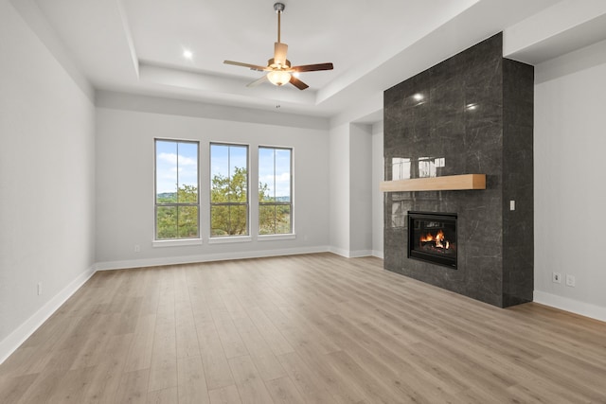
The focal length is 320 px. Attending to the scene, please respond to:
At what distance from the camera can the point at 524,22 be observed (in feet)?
10.6

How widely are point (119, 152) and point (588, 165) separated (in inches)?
255

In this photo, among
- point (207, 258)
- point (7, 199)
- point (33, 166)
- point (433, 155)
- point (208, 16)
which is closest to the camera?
point (7, 199)

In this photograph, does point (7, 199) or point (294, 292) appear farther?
point (294, 292)

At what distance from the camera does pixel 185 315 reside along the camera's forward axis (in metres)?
3.30

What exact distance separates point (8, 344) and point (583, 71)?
227 inches

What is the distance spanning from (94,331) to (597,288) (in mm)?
4849

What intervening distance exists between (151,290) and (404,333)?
10.5 feet

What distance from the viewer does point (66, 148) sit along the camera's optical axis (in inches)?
153

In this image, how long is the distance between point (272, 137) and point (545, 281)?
201 inches

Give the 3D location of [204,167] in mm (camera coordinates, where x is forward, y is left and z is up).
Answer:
(6078, 1897, 654)

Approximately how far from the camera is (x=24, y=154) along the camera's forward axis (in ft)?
9.16

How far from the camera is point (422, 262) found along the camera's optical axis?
180 inches

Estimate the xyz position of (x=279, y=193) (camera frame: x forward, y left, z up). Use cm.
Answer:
(685, 50, 18)

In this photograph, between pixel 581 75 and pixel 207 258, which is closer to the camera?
pixel 581 75

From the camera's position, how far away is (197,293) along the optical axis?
4.06 m

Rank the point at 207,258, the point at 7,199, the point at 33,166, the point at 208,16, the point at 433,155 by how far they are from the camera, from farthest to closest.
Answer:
1. the point at 207,258
2. the point at 433,155
3. the point at 208,16
4. the point at 33,166
5. the point at 7,199

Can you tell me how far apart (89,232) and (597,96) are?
6.70 meters

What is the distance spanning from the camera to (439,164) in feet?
13.9

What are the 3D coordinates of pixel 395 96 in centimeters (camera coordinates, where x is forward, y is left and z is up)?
(504, -147, 169)

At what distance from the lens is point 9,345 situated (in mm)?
2479

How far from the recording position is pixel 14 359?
2.39 metres

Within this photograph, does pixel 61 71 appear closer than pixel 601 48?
No
